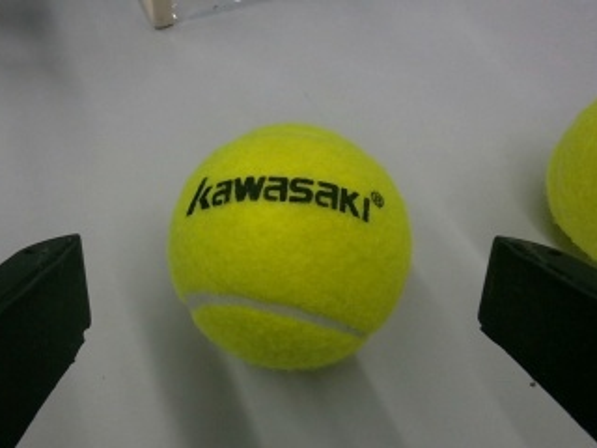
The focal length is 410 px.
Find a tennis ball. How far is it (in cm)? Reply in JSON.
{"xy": [290, 247], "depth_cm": 8.5}
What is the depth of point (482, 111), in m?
0.183
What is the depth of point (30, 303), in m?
0.067
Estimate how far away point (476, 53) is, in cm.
20.1
